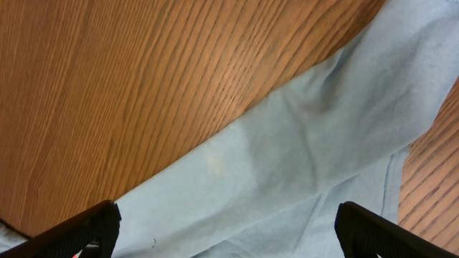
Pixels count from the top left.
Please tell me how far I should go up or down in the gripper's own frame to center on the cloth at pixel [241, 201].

Down by 0.112 meters

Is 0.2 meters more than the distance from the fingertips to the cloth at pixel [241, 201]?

Yes

